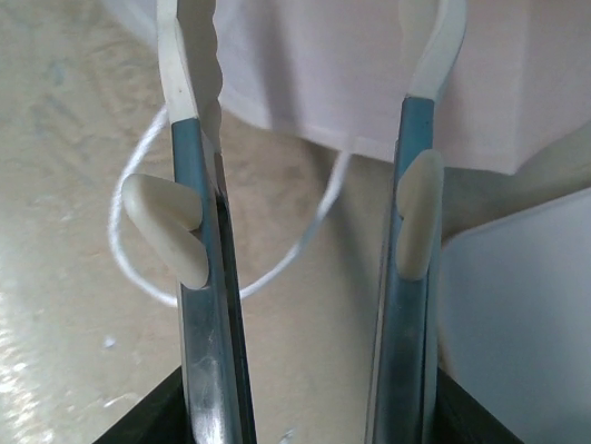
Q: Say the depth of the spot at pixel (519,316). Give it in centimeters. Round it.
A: around 27 centimeters
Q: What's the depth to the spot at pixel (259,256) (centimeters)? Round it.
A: around 24 centimeters
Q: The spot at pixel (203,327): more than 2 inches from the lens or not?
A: yes
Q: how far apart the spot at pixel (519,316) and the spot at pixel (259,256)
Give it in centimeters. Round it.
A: around 17 centimeters
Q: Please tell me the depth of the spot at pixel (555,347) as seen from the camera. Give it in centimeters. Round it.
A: around 28 centimeters
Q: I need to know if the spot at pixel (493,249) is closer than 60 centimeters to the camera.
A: yes
